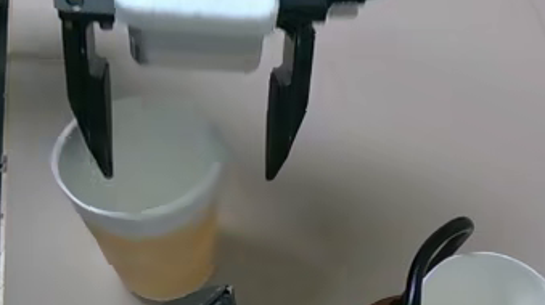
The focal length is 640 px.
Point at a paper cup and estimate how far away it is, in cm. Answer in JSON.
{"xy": [148, 215], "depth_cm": 24.5}
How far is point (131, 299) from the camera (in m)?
0.336
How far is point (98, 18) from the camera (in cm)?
20.2
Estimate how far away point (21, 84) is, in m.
0.376
